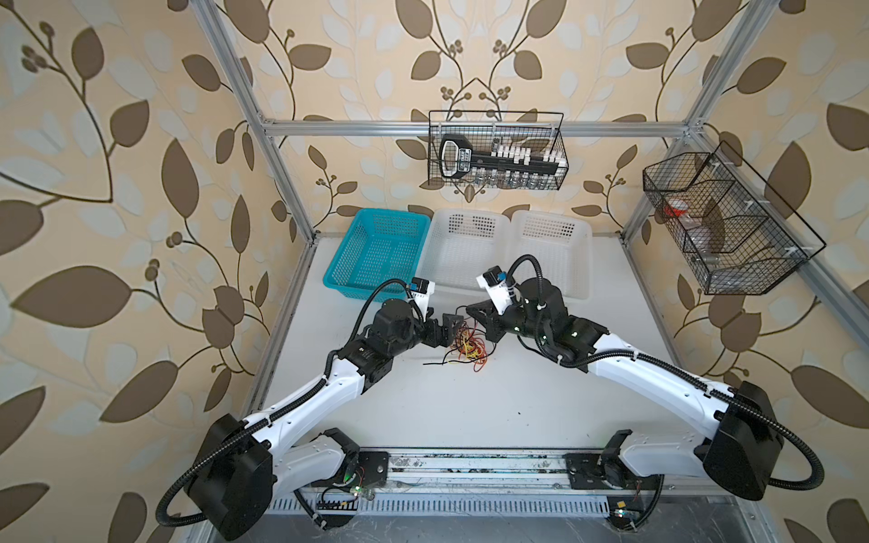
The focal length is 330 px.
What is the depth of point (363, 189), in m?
1.110
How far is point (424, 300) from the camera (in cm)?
71.4
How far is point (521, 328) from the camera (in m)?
0.644
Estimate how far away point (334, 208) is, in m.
1.184
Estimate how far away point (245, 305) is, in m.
0.894
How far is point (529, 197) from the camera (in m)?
1.137
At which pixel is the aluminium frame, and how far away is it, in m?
(276, 154), 0.998 m
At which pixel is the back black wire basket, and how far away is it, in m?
(467, 149), 0.831 m
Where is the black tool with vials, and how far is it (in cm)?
(509, 165), 83.8 cm
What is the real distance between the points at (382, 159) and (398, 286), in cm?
49.0
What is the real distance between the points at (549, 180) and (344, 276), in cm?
67.7
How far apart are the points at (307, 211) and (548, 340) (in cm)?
96.6
